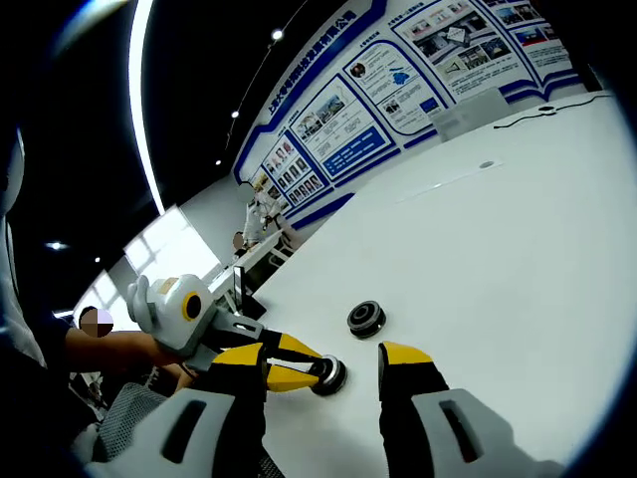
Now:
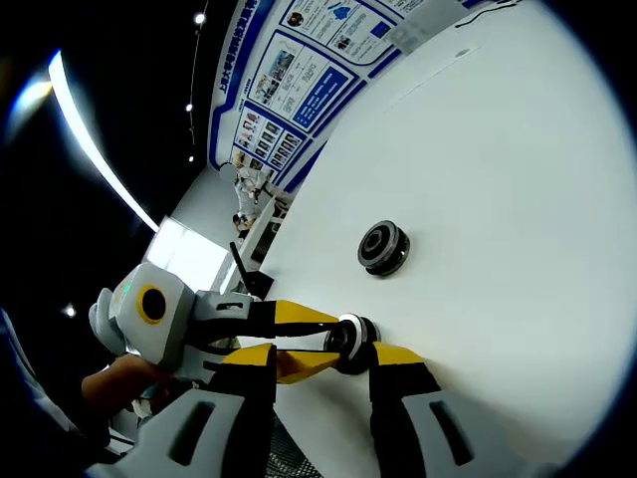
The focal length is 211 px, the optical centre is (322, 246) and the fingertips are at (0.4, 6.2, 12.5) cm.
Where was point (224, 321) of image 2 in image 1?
[237, 335]
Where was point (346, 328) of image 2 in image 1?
[326, 363]
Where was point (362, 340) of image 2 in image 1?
[335, 374]
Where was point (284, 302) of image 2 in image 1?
[286, 335]
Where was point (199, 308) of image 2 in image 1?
[218, 319]
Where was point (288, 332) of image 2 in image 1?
[284, 357]
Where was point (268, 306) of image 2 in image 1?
[275, 335]
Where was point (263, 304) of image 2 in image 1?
[271, 332]
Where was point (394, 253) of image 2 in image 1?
[373, 325]
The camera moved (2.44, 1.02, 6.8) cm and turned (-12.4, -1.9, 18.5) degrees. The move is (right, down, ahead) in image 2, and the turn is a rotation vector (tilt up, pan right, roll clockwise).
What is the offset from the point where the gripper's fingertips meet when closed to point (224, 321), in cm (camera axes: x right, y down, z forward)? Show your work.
In image 1: (237, 335)
Lens distortion: too large to triangulate
Depth by eye ≈ 14.4 cm
Right of the camera ≈ -7.6 cm
Down from the camera ≈ 5.8 cm
From the fingertips = (right, down, depth) - fingertips = (-7.6, 5.8, 14.4) - (0.4, 6.2, 12.5) = (-8.0, -0.4, 1.9) cm
Would closing now pinch that exact spot? no
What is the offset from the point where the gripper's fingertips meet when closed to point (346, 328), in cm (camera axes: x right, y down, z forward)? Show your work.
In image 1: (326, 363)
Lens distortion: too large to triangulate
Depth by eye ≈ 13.6 cm
Right of the camera ≈ 1.7 cm
Down from the camera ≈ 5.6 cm
From the fingertips = (right, down, depth) - fingertips = (1.7, 5.6, 13.6) - (0.4, 6.2, 12.5) = (1.3, -0.6, 1.1) cm
Would closing now pinch that exact spot? maybe
